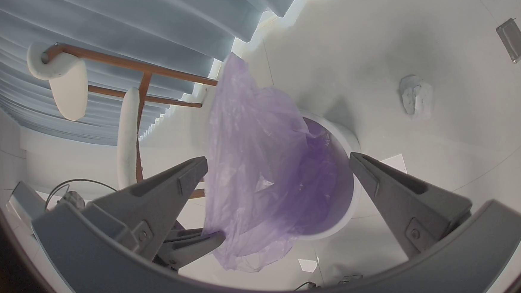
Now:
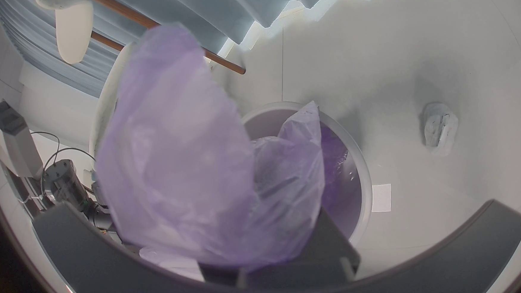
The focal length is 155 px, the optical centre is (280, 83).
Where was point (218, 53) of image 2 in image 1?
[209, 75]
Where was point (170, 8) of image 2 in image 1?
[154, 44]
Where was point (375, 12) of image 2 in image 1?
[340, 6]
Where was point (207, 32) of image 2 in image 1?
[194, 59]
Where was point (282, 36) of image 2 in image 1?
[264, 46]
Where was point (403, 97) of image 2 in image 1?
[379, 77]
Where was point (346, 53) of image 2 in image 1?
[323, 50]
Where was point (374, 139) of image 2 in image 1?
[363, 118]
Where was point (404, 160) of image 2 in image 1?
[393, 130]
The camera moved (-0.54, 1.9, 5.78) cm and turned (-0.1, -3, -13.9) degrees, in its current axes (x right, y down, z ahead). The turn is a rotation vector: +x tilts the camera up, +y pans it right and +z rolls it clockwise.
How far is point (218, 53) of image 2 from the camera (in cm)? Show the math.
Match in image 1: (209, 75)
Lens distortion: small
Without the rotation = (209, 75) rotated by (0.1, 3, 13.9) degrees = (222, 59)
Disparity in y = 59 - 53 = 6 px, too small to triangulate
Depth ≈ 82.6 cm
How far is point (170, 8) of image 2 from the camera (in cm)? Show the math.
Match in image 1: (154, 44)
Lens distortion: too large to triangulate
Depth ≈ 53.3 cm
